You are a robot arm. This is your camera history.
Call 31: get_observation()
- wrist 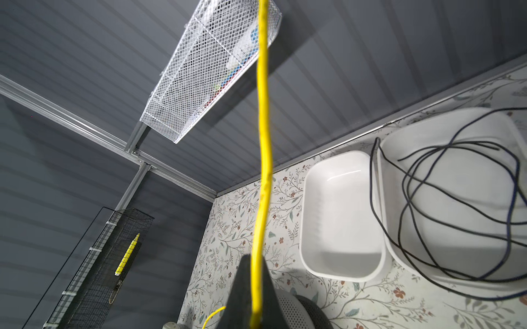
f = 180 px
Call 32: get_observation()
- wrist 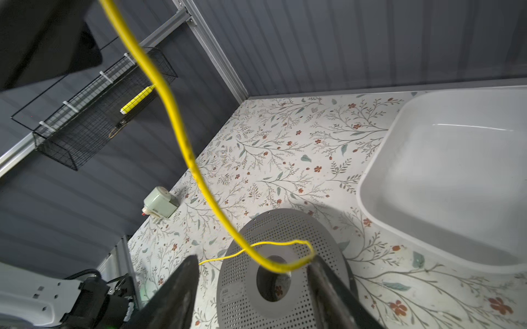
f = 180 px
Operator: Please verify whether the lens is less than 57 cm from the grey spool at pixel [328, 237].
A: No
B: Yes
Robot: B
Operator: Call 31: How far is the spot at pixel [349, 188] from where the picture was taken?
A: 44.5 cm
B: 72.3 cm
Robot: A
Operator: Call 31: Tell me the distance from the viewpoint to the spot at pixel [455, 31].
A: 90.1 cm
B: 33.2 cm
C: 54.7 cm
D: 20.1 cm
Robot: B
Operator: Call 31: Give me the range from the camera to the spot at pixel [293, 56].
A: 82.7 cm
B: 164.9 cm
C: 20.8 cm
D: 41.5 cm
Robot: D
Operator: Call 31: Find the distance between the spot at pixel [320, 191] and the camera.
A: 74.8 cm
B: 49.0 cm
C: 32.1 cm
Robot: B
